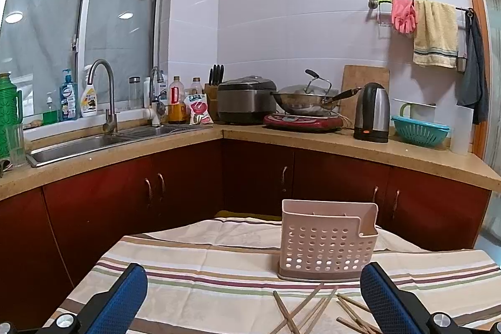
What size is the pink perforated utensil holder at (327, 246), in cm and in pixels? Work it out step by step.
True span: about 15.6 cm
Edge pixels: (326, 282), (330, 201)
Apparent span = sqrt((330 - 326)^2 + (282 - 201)^2) = 81 px
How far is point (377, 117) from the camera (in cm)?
85.6
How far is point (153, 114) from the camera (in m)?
1.278
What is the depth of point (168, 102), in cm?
129.7
